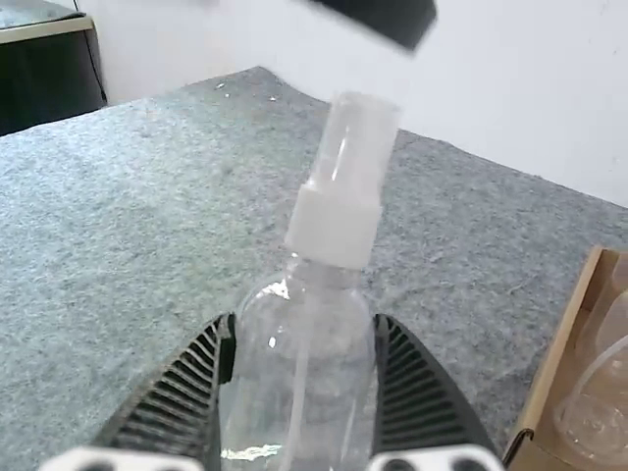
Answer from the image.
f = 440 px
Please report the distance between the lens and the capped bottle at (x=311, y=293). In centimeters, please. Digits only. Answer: 12.0
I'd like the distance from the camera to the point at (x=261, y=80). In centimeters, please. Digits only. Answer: 65.1
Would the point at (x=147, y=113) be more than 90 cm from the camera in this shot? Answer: Nope
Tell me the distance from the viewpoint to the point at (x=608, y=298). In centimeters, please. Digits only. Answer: 28.5
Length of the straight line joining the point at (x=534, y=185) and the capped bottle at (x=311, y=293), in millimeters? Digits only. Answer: 386
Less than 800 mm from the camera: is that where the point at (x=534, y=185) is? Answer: Yep
